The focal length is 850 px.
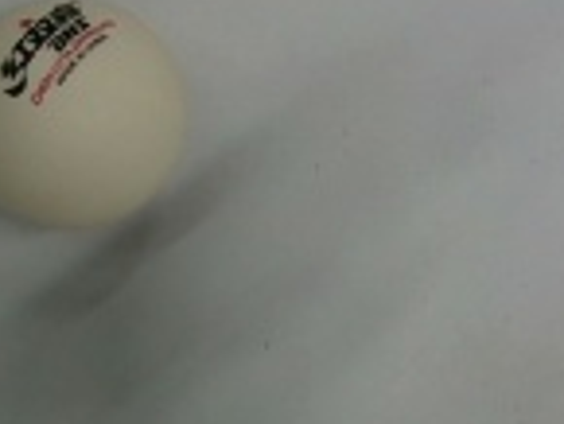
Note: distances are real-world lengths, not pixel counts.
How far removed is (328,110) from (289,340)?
0.05 metres

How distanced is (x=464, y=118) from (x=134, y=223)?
72 mm

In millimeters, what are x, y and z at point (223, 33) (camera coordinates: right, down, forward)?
(-12, -36, 170)

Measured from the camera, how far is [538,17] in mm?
188

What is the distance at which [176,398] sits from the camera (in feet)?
0.52

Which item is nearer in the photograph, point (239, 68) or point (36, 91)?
point (36, 91)

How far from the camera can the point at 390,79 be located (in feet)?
0.58

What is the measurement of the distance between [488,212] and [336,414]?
5.2cm

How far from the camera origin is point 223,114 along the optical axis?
168 millimetres

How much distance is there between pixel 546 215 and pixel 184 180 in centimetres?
7.6

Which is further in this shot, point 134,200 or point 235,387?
point 235,387

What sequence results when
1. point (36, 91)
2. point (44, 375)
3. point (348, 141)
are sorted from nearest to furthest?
point (36, 91)
point (44, 375)
point (348, 141)

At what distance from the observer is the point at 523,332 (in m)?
0.18

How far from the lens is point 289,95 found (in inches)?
6.76

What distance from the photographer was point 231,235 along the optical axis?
0.542 feet

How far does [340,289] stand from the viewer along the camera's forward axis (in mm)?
169

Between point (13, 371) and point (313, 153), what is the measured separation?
0.07 m

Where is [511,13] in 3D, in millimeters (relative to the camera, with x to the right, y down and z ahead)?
(49, -43, 187)

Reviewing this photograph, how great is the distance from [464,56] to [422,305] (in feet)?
0.17

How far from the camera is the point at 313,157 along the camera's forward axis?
0.17 metres

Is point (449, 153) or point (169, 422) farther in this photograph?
point (449, 153)

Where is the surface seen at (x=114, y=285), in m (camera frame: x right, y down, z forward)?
(-0.032, 0.014, 0.158)

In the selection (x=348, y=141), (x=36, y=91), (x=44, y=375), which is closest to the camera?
(x=36, y=91)
